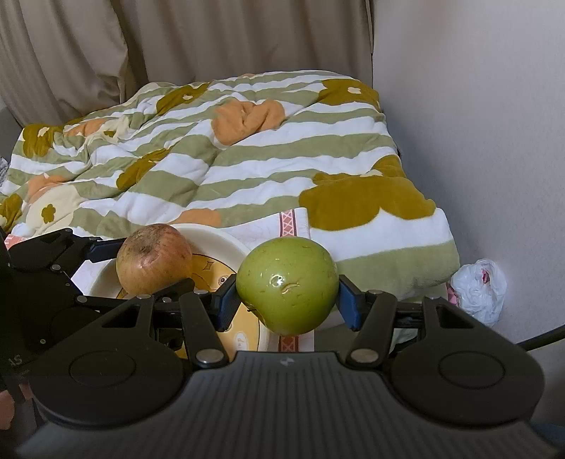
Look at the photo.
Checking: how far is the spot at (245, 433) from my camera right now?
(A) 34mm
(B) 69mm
A
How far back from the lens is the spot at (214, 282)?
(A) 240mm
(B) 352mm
A
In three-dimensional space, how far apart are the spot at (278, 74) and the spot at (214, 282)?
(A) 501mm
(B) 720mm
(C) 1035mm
C
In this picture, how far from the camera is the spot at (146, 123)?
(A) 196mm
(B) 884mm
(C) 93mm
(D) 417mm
B
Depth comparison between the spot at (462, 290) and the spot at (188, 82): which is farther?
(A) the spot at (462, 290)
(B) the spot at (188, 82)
B
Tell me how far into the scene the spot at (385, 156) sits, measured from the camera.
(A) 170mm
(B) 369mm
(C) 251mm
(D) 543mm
D
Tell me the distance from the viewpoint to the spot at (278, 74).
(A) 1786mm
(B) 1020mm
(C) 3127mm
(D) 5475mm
B
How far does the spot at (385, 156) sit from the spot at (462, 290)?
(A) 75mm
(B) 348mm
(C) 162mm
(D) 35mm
B
